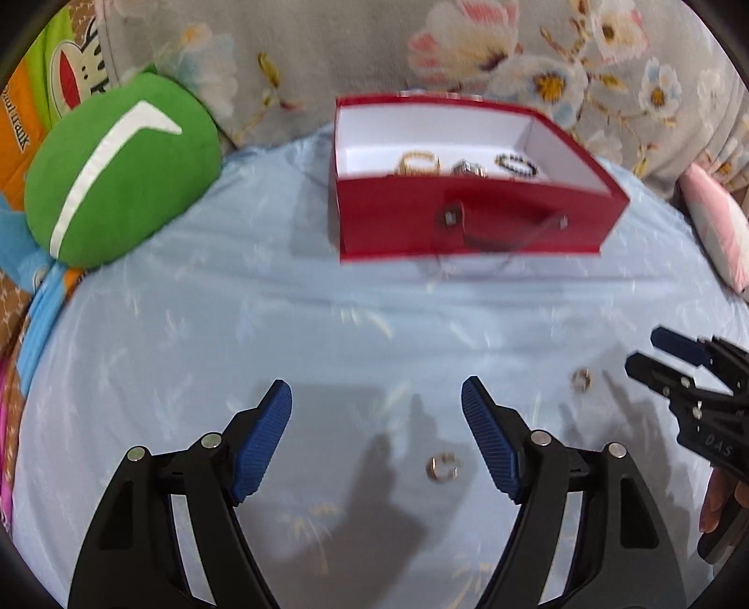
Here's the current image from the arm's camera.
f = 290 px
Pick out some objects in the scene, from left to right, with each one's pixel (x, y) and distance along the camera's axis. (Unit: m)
- silver ring: [444, 467], 0.154 m
- red box: [511, 179], 0.205 m
- silver ring: [581, 379], 0.184 m

